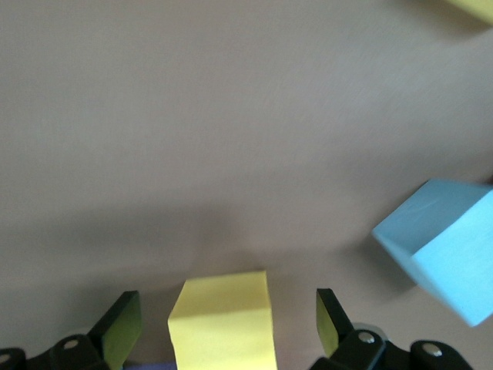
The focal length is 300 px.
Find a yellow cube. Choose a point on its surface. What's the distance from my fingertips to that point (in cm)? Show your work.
Where the fingertips would meet: at (228, 294), depth ~ 16.4 cm
Yellow cube: at (223, 319), depth ~ 17.3 cm
Ahead = object depth - fingertip depth = 17.3 - 16.4 = 0.9 cm
Right of the fingertips ~ -0.3 cm
Down from the fingertips ~ 1.8 cm
Distance = sqrt(ahead**2 + right**2 + down**2) = sqrt(0.9**2 + (-0.3)**2 + 1.8**2) = 2.0 cm
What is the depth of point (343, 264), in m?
0.232
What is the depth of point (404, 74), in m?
0.217
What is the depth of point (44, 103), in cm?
22.2
